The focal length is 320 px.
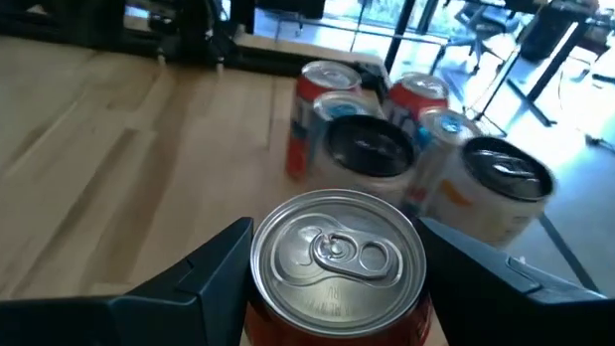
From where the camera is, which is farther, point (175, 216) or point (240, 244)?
point (175, 216)

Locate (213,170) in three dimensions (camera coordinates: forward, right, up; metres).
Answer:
(0.429, -0.124, 0.003)

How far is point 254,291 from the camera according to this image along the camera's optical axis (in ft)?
0.28

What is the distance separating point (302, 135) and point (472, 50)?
364.5 centimetres

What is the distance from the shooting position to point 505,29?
9.888 feet

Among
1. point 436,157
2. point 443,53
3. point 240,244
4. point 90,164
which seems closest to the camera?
point 240,244

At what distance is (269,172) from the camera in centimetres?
44.4

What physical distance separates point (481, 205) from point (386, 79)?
0.56 meters

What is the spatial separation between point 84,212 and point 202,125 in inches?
7.89

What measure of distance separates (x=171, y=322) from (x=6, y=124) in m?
0.54

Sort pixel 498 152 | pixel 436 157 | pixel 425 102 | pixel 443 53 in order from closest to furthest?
pixel 498 152
pixel 436 157
pixel 425 102
pixel 443 53

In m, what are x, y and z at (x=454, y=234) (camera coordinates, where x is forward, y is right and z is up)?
(0.089, 0.041, -0.017)

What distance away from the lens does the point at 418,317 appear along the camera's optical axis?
0.09 metres

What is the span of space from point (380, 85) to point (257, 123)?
0.29m

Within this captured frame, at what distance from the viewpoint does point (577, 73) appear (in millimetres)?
3384

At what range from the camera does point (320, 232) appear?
0.314 ft

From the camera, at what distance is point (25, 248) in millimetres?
311

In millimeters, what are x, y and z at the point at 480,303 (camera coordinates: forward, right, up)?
(68, 37, -28)

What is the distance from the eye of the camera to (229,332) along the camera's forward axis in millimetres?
72

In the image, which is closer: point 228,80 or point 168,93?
point 168,93

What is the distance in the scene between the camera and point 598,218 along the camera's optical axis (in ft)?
6.01

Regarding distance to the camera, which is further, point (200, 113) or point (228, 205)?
point (200, 113)
